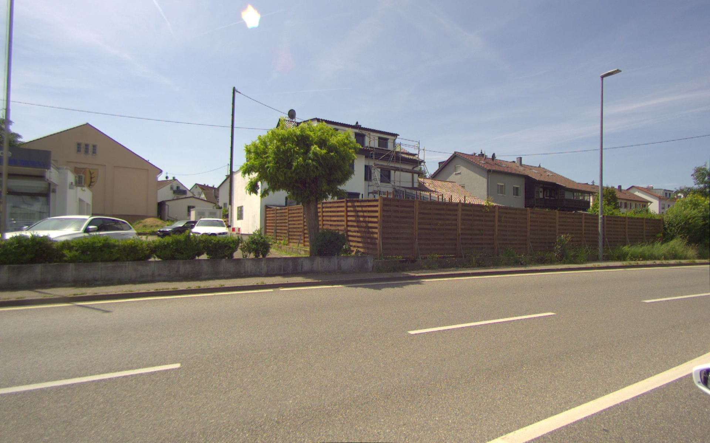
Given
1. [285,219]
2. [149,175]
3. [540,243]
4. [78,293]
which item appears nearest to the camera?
[78,293]

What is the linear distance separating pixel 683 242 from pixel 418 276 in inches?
759

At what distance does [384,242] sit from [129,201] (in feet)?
155

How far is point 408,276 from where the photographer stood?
9886 millimetres

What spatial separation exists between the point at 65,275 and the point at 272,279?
4.23 meters

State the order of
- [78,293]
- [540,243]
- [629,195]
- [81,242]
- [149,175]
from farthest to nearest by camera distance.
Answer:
[629,195], [149,175], [540,243], [81,242], [78,293]

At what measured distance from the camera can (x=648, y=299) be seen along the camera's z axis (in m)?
7.75

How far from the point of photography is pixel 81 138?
4433cm

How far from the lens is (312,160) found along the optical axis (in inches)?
373

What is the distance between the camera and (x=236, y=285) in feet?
25.9

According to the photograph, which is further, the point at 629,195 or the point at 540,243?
the point at 629,195

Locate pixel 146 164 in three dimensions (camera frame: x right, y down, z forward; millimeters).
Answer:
(-28075, -7666, 48370)

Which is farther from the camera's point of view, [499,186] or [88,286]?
[499,186]

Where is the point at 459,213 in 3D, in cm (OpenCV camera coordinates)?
(355, -36, 1274)

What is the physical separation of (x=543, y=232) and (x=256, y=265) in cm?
1173

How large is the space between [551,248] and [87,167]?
51.4 m

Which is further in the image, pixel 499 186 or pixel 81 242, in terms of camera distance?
pixel 499 186

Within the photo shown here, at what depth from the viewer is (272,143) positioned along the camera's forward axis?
974 centimetres

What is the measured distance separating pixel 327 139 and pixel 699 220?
22.6 m

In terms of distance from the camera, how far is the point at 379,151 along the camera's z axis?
29.8 metres

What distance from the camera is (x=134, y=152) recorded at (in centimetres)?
4757

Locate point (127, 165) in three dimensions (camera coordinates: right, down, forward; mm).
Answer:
(-29852, -7370, 47211)

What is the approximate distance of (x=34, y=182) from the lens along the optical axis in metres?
17.3
